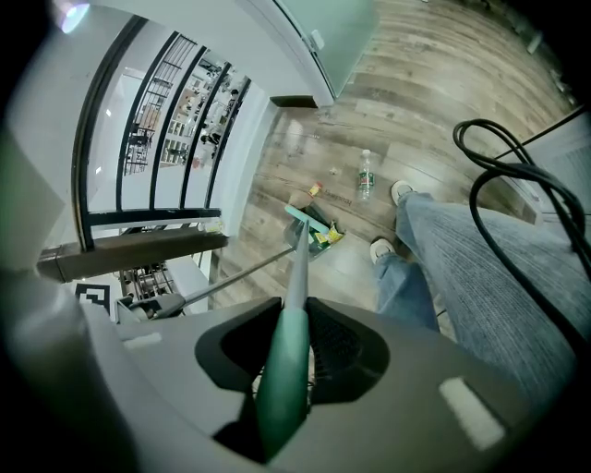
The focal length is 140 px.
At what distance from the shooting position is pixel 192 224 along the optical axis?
3.242 ft

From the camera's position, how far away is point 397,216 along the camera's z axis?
1.696 feet

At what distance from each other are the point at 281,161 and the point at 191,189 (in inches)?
24.93

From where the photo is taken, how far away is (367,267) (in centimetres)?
65.9

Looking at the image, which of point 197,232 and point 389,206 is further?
point 197,232

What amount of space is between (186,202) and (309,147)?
0.88 m

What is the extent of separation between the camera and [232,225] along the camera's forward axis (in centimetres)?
102.0

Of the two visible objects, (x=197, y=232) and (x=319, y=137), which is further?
(x=197, y=232)

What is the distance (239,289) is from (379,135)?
1.50 m

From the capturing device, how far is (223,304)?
1.36 m

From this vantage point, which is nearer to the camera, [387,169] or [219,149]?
[387,169]

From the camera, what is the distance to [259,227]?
972 millimetres

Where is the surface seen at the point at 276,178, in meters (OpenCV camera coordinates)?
(-0.127, -0.349, 0.864)

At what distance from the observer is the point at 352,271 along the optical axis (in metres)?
0.70

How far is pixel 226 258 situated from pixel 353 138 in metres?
1.33

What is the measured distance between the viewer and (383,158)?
0.56m

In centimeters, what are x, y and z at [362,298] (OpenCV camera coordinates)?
(36.2, 36.2, 68.2)
